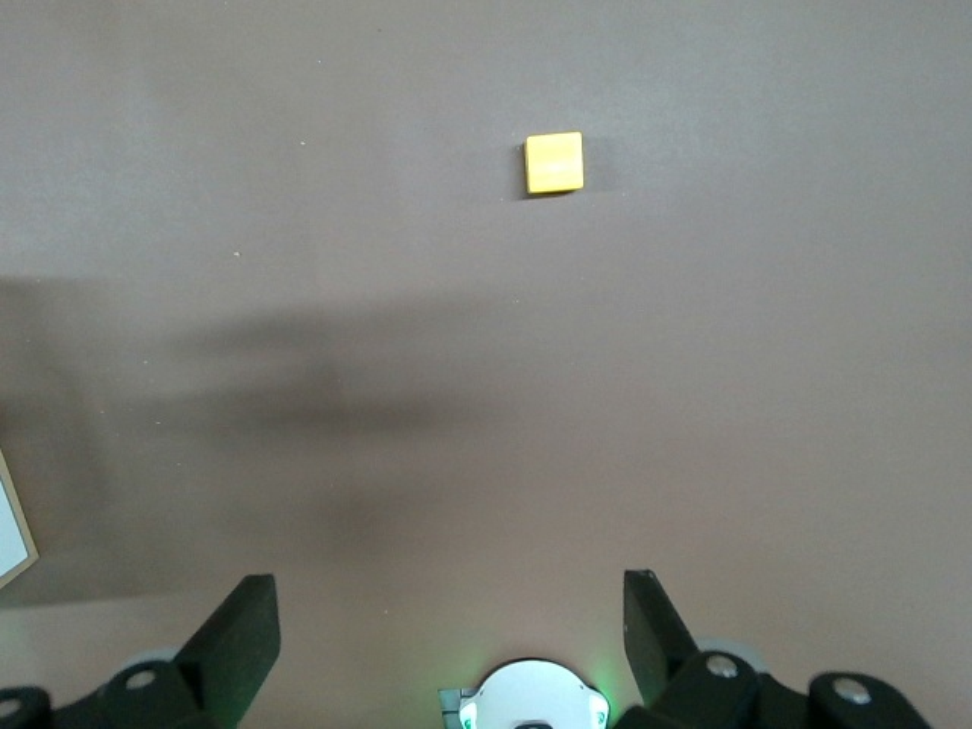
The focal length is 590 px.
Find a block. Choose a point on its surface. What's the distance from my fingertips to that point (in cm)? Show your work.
Where the fingertips would meet: pixel (451, 580), depth ≈ 16.4 cm
Block: pixel (555, 161), depth ≈ 55.3 cm
Ahead = object depth - fingertip depth = 55.3 - 16.4 = 38.9 cm
Right of the fingertips ≈ 7.2 cm
Down from the fingertips ≈ -25.3 cm
Distance = sqrt(ahead^2 + right^2 + down^2) = sqrt(38.9^2 + 7.2^2 + (-25.3)^2) = 47.0 cm
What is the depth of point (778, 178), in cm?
57.1
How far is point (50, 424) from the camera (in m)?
0.666
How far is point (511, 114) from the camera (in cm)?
56.4
